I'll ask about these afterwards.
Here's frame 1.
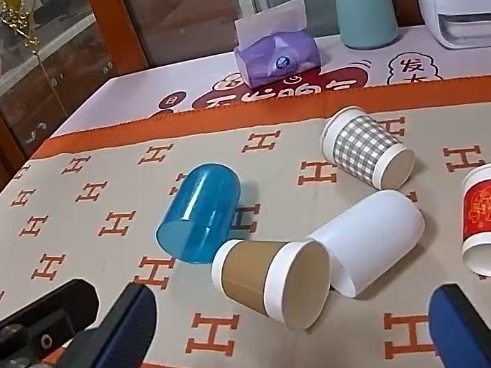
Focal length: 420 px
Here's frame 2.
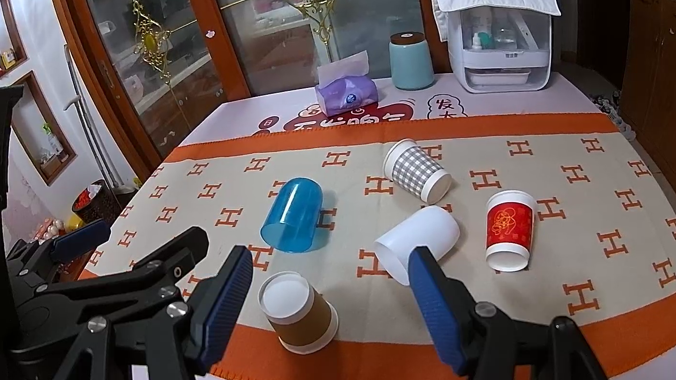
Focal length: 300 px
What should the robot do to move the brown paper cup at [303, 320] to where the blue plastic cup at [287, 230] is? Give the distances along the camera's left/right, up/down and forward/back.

3 centimeters to the left, then 7 centimeters up, then 12 centimeters forward.

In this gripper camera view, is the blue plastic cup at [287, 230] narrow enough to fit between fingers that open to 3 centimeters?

No.

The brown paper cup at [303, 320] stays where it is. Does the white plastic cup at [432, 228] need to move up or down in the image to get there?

Down.

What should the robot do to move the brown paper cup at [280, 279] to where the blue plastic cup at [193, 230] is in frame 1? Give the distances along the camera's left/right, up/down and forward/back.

9 centimeters to the left, then 2 centimeters up, then 9 centimeters forward.

